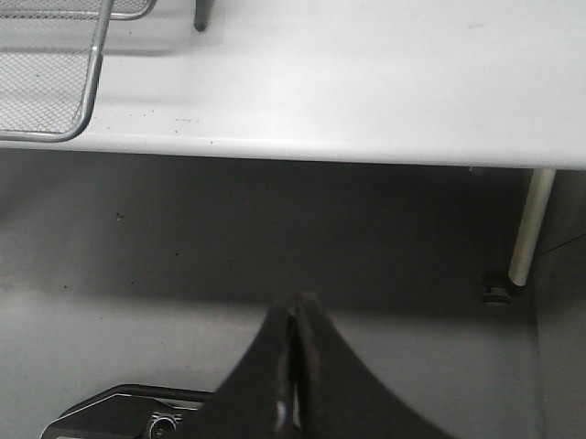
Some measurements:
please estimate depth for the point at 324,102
Around 14.7 in.

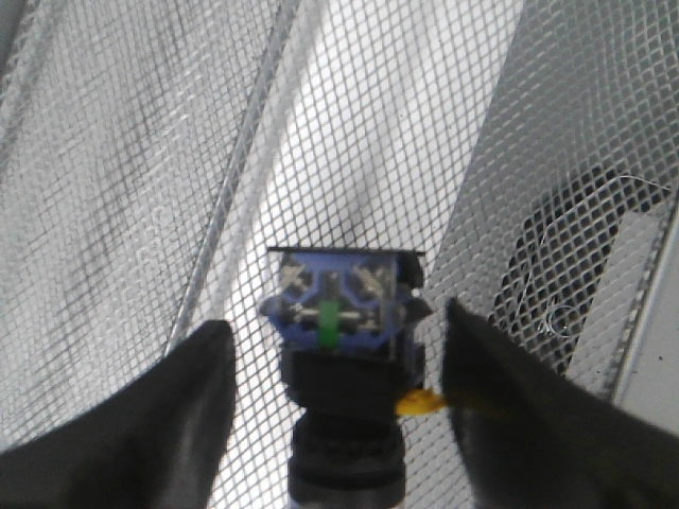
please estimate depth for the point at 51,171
Around 9.4 in.

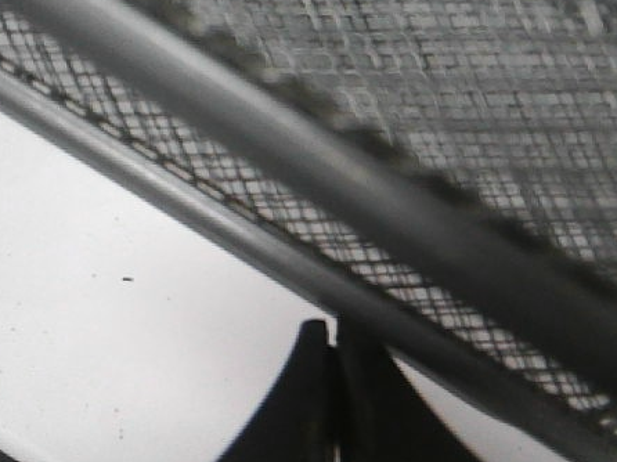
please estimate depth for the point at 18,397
Around 7.9 in.

